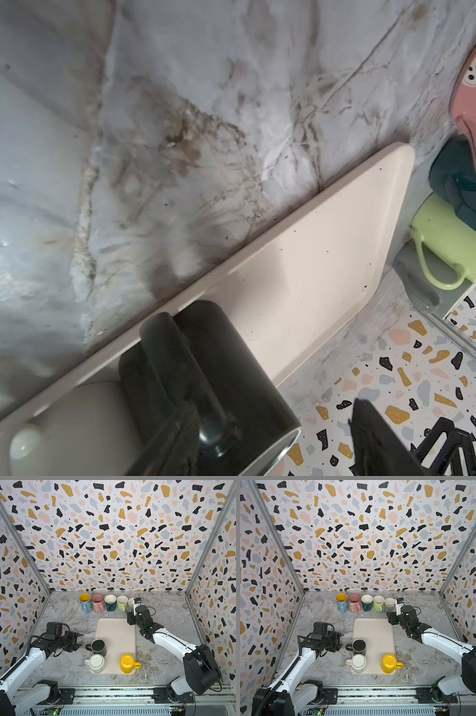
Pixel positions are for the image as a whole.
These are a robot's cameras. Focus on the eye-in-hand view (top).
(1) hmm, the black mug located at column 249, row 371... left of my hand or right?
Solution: Hmm, left.
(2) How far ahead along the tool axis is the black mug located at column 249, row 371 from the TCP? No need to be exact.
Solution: Looks like 7cm.
